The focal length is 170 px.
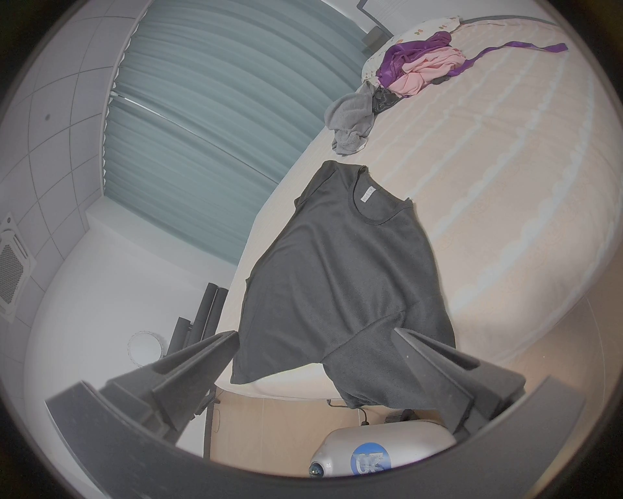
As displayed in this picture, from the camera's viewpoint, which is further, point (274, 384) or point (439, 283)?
point (274, 384)

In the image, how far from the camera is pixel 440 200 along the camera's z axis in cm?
16.9

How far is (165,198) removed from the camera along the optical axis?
1.753 meters

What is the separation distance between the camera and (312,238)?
0.387 m

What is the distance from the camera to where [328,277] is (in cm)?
27.7

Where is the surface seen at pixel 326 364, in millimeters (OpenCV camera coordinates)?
(20, 146, 189)

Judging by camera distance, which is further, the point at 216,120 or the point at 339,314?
the point at 216,120

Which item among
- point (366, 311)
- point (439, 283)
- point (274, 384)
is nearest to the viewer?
point (439, 283)

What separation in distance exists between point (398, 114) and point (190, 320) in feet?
9.007

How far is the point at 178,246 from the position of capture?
2.189 meters

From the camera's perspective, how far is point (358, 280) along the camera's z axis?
22.2cm

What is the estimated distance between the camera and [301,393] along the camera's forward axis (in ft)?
0.755

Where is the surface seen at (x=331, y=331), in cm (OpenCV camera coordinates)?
(2.8, 11.0, 21.3)

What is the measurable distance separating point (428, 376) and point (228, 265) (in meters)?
2.968

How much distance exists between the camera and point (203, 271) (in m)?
2.317

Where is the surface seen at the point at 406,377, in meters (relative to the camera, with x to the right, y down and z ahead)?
(0.086, 0.116, 0.117)

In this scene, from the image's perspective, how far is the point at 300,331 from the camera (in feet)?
0.878

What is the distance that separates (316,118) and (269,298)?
1596 mm

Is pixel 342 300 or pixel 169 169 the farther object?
pixel 169 169

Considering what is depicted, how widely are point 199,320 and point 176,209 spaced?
1.524 metres

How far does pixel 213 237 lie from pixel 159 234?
3.067ft

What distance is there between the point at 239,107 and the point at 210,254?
2171 mm

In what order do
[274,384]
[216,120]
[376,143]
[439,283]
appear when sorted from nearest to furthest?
[439,283] → [274,384] → [376,143] → [216,120]
